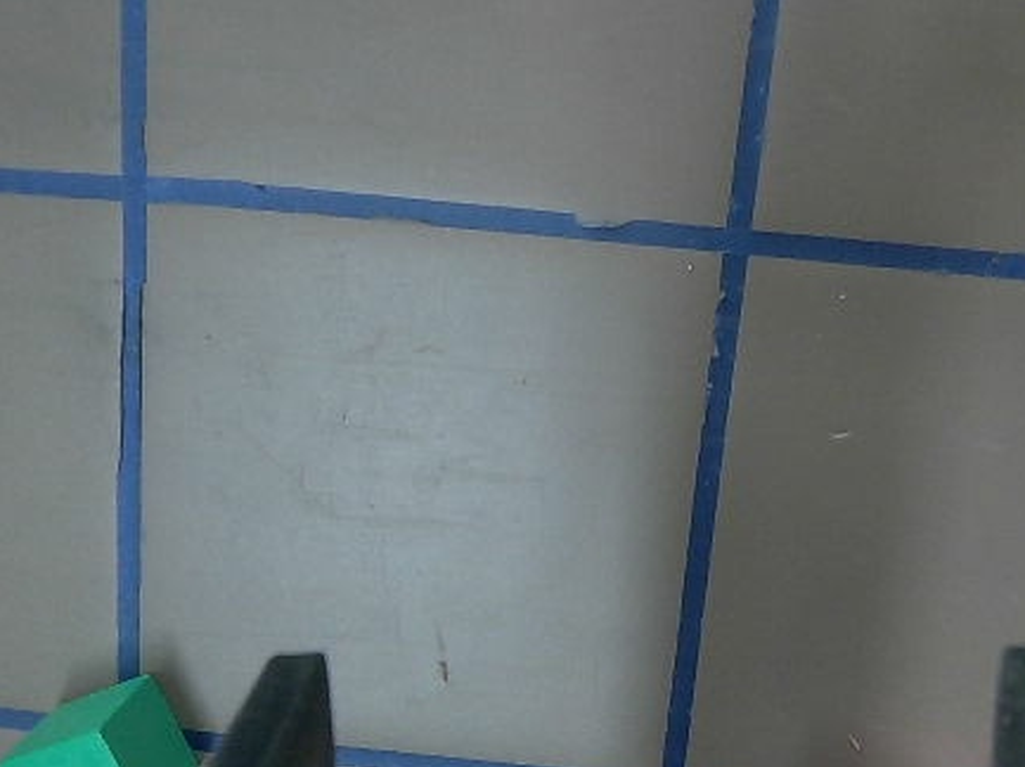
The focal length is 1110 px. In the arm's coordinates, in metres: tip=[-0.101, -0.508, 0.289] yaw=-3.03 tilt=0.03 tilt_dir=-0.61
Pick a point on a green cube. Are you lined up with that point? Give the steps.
Green cube: pixel (107, 742)
Going straight down, the gripper lands at: (646, 372)
Error right in the picture ≈ -0.207 m
Error up in the picture ≈ -0.133 m
Picture right, in the arm's axes = (cos(yaw), sin(yaw)) = (cos(-3.03), sin(-3.03)) = (-0.994, -0.111)
Picture up, in the arm's axes = (-sin(yaw), cos(yaw)) = (0.111, -0.994)
Move = error right × picture right + error up × picture up = -0.207 × (-0.994, -0.111) + (-0.133) × (0.111, -0.994) = (0.191, 0.155) m
New position = tip + move = (-0.101, -0.508) + (0.191, 0.155) = (0.090, -0.353) m
Length of the move = √(0.191² + 0.155²) = 0.246 m
Lined up (within 0.02 m)? 0.246 ≥ 0.02, so no
